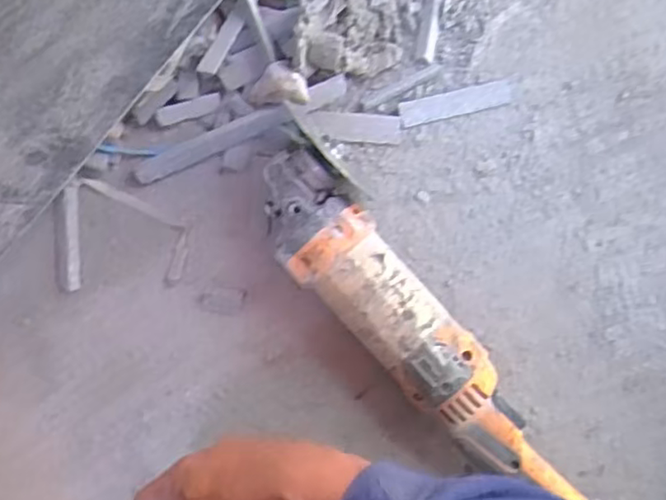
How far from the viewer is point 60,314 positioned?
536mm

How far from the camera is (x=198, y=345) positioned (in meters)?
0.532

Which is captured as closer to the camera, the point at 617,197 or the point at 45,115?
the point at 45,115

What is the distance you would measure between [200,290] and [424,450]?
0.226 m

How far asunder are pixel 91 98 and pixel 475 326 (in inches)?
13.53

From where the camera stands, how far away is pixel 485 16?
56.5 centimetres

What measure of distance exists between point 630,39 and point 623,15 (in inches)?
0.88

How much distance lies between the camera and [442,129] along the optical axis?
1.815 feet

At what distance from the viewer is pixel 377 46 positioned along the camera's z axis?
0.551 m

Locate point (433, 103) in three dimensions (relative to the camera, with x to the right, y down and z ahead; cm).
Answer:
(8.6, -12.5, 55.3)

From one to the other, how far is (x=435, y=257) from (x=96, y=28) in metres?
0.312

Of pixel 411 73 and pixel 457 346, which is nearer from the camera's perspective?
pixel 457 346

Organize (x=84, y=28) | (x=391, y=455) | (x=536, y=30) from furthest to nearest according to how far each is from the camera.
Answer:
1. (x=536, y=30)
2. (x=391, y=455)
3. (x=84, y=28)

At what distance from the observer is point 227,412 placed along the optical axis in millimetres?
526

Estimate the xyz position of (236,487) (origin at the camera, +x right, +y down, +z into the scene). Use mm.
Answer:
(-53, 129, 352)

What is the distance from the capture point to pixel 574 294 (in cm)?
53.6

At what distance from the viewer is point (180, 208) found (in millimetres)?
547

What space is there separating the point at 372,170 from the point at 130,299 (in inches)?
9.09

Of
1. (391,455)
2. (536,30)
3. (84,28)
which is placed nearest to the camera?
(84,28)

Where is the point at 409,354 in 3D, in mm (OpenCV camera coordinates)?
(55, 76, 467)

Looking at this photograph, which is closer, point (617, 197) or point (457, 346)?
point (457, 346)

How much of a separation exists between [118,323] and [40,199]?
120 mm

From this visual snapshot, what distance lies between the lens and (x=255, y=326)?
53.6 centimetres
